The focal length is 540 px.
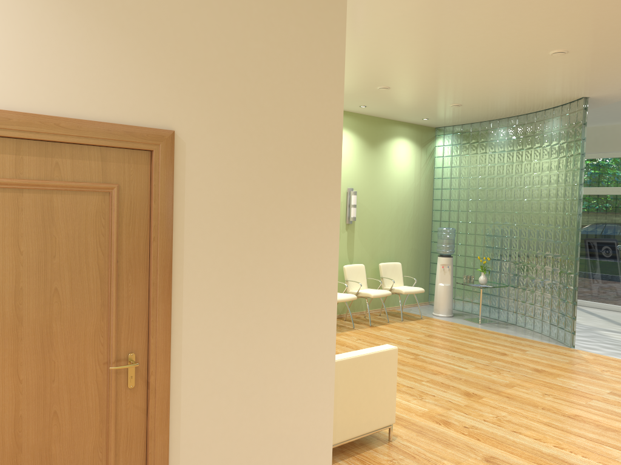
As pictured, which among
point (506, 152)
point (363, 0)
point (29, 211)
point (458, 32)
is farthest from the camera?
point (506, 152)

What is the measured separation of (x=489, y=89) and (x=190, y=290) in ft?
18.3

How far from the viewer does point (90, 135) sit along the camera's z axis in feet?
7.10

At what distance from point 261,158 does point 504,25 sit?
2872 mm

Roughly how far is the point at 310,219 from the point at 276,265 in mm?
332

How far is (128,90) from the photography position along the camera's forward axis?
7.45ft

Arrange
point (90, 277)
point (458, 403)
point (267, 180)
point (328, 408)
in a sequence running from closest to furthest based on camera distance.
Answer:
point (90, 277) < point (267, 180) < point (328, 408) < point (458, 403)

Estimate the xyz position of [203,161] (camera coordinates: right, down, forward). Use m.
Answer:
(-0.50, -0.33, 2.52)

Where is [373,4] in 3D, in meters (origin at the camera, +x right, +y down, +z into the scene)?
(0.48, -1.73, 4.09)

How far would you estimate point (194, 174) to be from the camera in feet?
8.17

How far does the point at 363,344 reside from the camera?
709cm

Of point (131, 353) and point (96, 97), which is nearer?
point (96, 97)

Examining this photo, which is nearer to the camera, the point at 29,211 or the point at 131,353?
the point at 29,211

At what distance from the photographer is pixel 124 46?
225cm

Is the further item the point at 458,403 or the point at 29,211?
the point at 458,403

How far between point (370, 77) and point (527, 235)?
3.82 m

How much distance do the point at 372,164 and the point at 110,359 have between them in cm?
725

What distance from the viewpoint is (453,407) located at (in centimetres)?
493

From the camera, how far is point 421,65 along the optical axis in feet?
18.9

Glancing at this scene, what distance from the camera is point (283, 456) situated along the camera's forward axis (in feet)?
9.59

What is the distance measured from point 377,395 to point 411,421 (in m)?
0.76

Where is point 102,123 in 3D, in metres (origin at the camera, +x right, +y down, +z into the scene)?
(-0.85, -0.45, 2.19)

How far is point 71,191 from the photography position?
7.08ft
